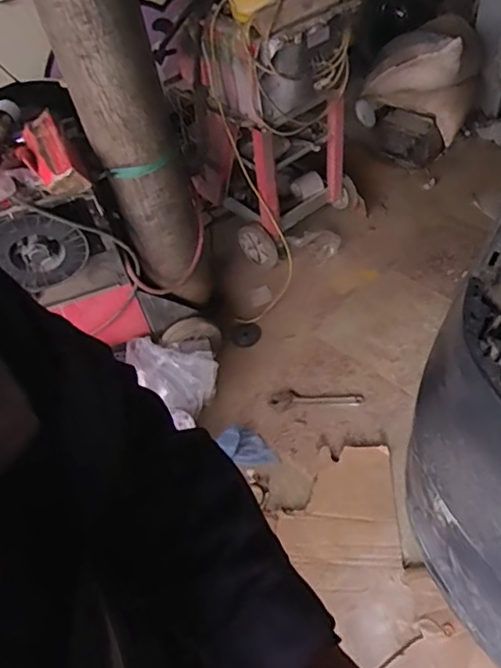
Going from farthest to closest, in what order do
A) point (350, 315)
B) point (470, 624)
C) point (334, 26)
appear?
point (350, 315) > point (334, 26) > point (470, 624)

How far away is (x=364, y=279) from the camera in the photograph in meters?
2.073

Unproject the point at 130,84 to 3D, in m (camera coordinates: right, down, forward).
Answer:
(-0.278, -0.579, 1.281)

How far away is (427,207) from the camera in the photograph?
2.346 meters

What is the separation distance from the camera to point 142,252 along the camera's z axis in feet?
5.646

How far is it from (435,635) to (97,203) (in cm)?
131.9

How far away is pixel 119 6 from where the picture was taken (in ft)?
3.755

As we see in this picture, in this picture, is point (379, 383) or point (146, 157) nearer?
point (146, 157)

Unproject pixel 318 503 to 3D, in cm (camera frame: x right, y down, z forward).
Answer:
(18.9, 45.3, 158.4)

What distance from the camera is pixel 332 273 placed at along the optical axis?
6.884 ft

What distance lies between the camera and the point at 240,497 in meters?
0.441

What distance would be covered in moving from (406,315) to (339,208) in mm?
563

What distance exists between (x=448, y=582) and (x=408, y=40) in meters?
1.948

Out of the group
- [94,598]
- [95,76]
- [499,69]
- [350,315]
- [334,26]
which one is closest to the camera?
[94,598]

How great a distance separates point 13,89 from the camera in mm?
2022

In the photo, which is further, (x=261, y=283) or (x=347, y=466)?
(x=261, y=283)

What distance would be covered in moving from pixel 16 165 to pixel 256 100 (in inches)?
28.46

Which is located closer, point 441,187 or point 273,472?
point 273,472

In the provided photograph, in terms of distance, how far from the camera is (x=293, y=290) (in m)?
2.071

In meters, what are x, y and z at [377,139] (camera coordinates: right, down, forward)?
(0.605, -0.928, 2.585)

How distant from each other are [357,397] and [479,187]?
4.030ft

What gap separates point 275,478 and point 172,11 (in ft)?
5.619

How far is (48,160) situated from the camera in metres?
1.438
